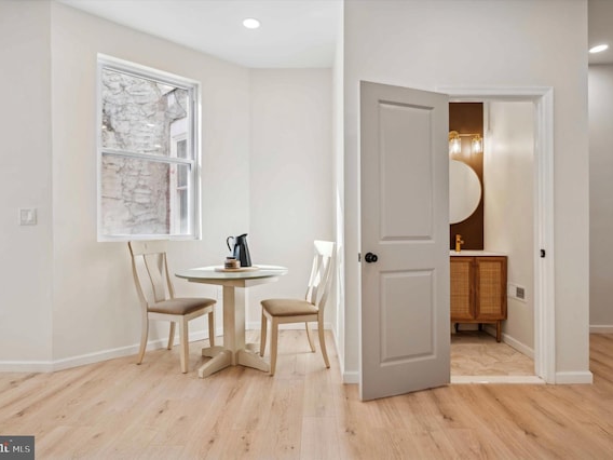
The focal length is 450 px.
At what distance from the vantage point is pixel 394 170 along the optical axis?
2.84m

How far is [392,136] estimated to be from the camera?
2.82m

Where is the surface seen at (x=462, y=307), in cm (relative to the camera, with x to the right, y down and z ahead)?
(142, 70, 411)

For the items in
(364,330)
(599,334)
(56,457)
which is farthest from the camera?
(599,334)

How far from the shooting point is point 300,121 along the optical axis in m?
4.77

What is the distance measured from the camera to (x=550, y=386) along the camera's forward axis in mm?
3012

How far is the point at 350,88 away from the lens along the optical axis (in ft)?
10.0

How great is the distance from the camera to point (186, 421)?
2.44m

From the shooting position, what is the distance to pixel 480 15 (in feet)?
10.1

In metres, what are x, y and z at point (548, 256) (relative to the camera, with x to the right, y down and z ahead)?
(1.64, 0.18, 3.06)

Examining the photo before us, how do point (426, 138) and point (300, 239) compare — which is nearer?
point (426, 138)

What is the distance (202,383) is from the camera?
121 inches

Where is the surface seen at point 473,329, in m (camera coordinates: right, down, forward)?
(1.71, 1.02, 4.61)

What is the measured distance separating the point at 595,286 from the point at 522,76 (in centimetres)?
262

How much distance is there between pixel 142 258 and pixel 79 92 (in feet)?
4.67

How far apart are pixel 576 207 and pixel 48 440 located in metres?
3.43

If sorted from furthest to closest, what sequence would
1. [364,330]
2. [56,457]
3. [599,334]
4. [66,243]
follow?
[599,334], [66,243], [364,330], [56,457]

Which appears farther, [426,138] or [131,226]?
[131,226]

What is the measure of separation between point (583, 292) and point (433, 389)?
122 centimetres

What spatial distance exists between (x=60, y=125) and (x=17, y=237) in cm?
89

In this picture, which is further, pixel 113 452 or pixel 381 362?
pixel 381 362

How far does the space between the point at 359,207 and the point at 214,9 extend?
6.69ft

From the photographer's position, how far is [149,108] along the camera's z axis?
4.06 meters
